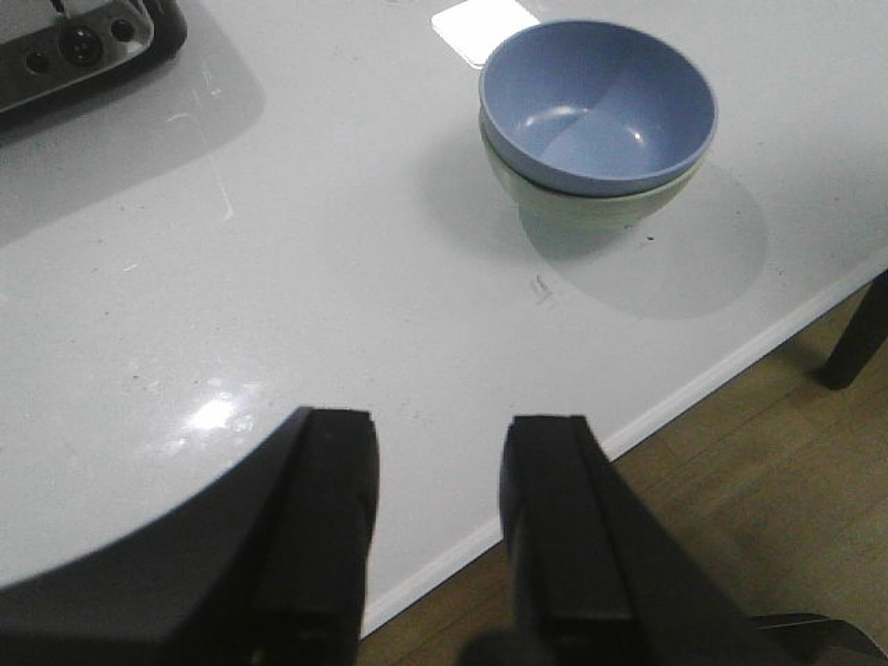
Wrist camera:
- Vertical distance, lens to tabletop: 33.1 centimetres
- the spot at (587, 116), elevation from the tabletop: 2.5 centimetres
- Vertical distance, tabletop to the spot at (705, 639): 25.4 centimetres
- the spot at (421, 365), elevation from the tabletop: 0.0 centimetres
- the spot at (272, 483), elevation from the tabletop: 24.4 centimetres
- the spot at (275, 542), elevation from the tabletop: 24.5 centimetres
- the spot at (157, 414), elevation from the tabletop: 0.0 centimetres
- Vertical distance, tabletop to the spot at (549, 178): 6.8 centimetres
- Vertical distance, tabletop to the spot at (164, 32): 3.3 centimetres
